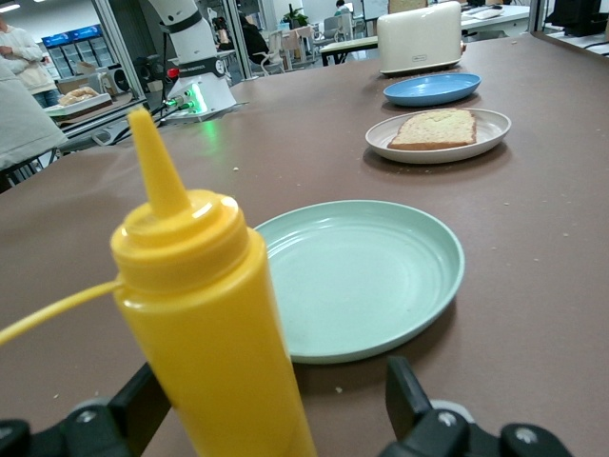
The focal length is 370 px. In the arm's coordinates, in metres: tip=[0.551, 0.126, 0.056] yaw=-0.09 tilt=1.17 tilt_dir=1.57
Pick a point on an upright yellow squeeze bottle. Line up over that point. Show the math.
Upright yellow squeeze bottle: pixel (214, 315)
Going straight down, the gripper lands at: (309, 443)
Gap right in the picture ~ -0.003 m
Gap up in the picture ~ -0.036 m (measured in the arm's xy plane; from this camera angle, the point appears above the landing spot)
Picture right, in the arm's axes = (cos(yaw), sin(yaw)) = (cos(-0.09), sin(-0.09)) = (0.996, -0.090)
Picture up, in the arm's axes = (-sin(yaw), cos(yaw)) = (0.090, 0.996)
Move = gap right * picture right + gap up * picture up = -0.003 * (0.996, -0.090) + (-0.036) * (0.090, 0.996) = (-0.006, -0.036) m
Target = tip + move = (0.551, 0.126) + (-0.006, -0.036) = (0.545, 0.090) m
Length of the move = sqrt((-0.006)**2 + (-0.036)**2) = 0.036 m
Lined up to begin with (within 0.02 m)? 0.036 >= 0.02, so no
